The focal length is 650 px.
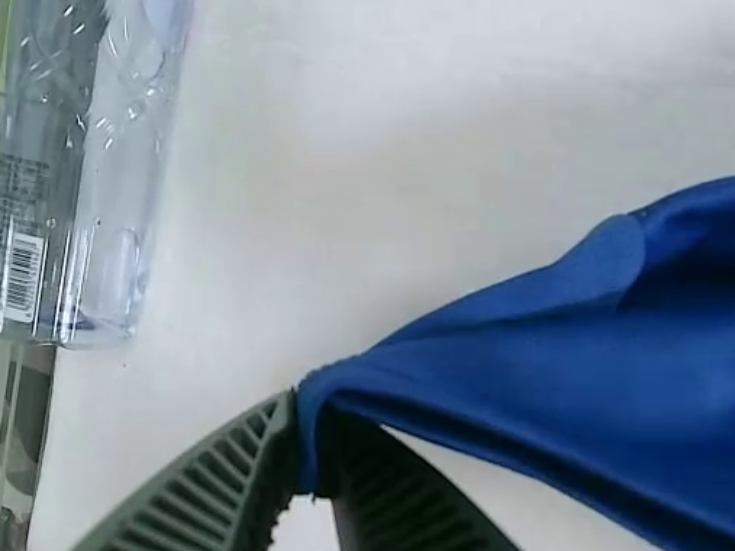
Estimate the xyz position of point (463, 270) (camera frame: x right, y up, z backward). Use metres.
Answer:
(0.033, 0.002, -0.225)

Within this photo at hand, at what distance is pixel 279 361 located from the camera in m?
0.256

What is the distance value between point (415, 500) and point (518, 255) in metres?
0.132

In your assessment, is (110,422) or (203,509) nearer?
(203,509)

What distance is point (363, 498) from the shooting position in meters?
0.102

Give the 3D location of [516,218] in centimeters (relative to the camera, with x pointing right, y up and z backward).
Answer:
(4.9, 1.9, -21.8)

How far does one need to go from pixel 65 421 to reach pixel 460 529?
0.872 ft

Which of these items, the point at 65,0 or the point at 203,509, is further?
the point at 65,0

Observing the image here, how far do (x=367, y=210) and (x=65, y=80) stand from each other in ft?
0.395

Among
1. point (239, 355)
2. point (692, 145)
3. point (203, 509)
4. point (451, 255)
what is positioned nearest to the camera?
point (203, 509)

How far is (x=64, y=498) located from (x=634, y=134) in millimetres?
289

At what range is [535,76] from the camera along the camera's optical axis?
0.214 m

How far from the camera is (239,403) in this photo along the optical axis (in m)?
0.264

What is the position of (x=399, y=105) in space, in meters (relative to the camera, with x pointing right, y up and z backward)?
(0.011, 0.060, -0.233)

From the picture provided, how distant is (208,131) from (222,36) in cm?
3.7

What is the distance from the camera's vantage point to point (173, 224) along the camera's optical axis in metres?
0.276

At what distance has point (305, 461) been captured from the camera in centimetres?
12.2

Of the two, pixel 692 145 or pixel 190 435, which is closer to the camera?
pixel 692 145

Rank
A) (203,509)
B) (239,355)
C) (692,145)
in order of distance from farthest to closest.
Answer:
(239,355) → (692,145) → (203,509)

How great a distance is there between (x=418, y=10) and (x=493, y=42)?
3.0cm

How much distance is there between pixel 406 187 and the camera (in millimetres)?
233

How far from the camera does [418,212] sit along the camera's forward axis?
0.231m

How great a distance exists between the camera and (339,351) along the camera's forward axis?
246mm
